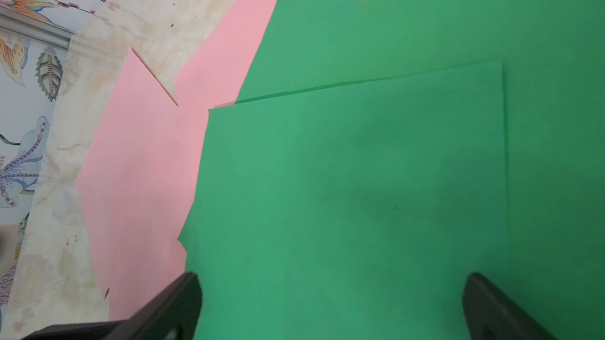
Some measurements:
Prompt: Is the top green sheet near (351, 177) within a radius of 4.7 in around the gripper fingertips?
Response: yes

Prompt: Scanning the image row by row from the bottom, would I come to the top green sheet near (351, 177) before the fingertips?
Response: no

